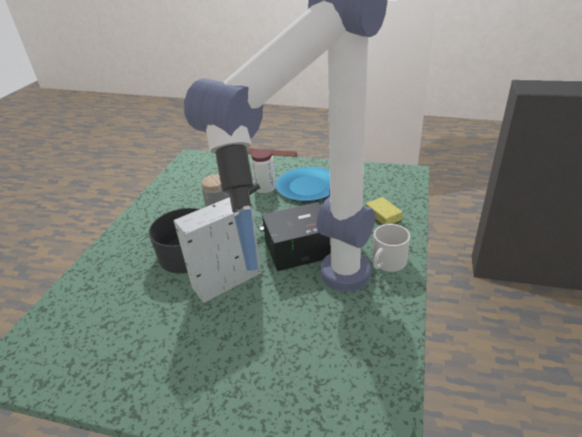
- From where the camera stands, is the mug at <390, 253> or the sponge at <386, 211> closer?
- The closer one is the mug.
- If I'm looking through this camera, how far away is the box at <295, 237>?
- Roughly 110.6 centimetres from the viewpoint.
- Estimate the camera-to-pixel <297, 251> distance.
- About 113.0 centimetres from the camera.
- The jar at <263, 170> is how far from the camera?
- It's about 139.9 centimetres away.
